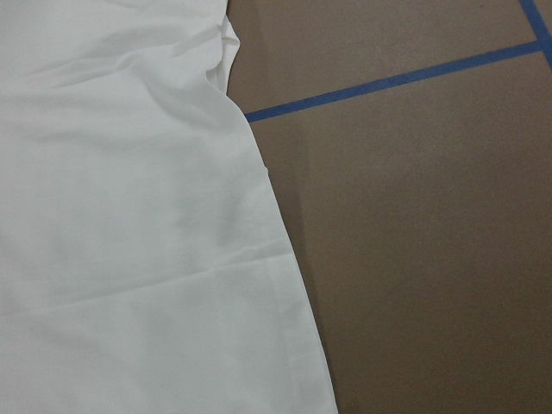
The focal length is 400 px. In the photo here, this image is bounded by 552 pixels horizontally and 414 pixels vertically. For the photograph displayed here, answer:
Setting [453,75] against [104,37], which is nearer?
[453,75]

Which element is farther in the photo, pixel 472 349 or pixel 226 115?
pixel 226 115

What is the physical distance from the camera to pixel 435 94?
31.2 cm

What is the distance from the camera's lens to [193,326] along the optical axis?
29.2 cm

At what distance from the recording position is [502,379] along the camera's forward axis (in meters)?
0.24

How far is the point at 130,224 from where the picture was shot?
331 millimetres

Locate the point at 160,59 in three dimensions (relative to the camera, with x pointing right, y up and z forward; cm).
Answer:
(-11.1, 14.0, 38.2)

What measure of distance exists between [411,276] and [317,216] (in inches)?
3.07

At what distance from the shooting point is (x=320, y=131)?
0.32 meters

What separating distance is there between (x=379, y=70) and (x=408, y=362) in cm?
22.6

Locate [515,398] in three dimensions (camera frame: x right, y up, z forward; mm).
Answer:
(140, -114, 234)

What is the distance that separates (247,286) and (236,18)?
26.1 centimetres

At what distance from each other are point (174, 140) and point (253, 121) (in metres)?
0.07

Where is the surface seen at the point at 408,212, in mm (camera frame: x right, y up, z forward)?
(94, -5, 285)

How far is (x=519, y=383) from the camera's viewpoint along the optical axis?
0.774 feet

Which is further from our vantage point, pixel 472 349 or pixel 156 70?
pixel 156 70

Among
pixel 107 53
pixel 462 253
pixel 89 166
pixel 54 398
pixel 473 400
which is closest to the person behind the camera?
pixel 473 400

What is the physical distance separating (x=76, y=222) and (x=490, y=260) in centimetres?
32.5

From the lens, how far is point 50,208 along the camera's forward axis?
356mm

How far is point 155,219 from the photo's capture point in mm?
328

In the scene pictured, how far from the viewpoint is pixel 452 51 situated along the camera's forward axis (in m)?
0.32

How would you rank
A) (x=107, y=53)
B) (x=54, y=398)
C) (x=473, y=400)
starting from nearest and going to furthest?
(x=473, y=400) < (x=54, y=398) < (x=107, y=53)

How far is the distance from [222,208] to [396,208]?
13.2 centimetres
